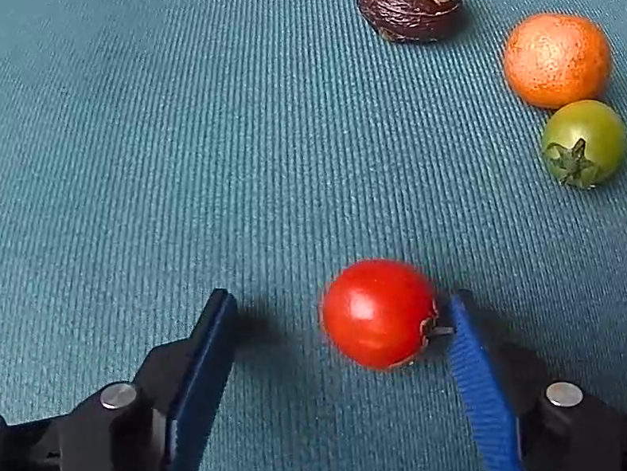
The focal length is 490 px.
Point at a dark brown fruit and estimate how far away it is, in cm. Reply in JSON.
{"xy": [406, 0], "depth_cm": 16.8}
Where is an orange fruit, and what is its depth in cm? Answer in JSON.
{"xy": [557, 57], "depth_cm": 14.2}
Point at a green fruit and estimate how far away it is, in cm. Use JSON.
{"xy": [583, 140], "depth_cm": 13.1}
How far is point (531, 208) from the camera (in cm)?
14.5
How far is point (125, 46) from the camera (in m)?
0.178
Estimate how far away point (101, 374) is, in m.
0.113
